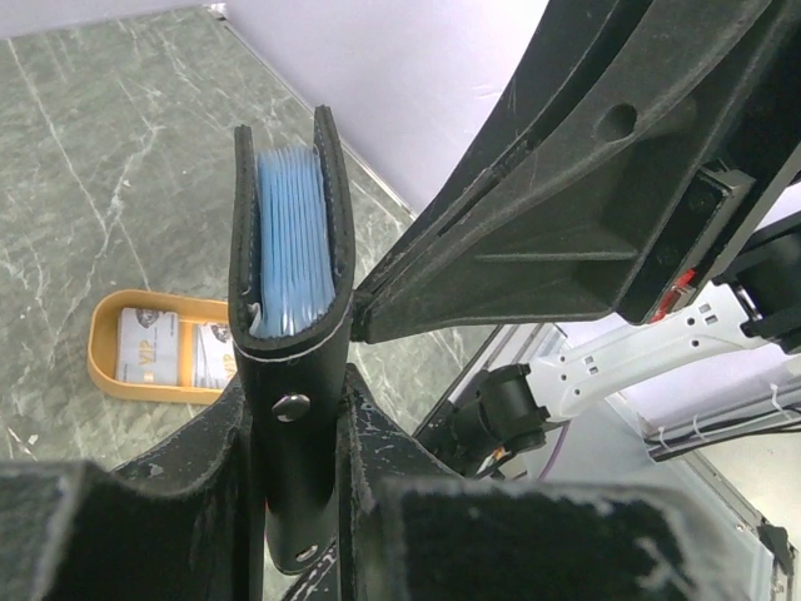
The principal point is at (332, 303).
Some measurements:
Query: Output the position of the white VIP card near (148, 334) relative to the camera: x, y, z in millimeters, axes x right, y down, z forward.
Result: -185, 31, 540
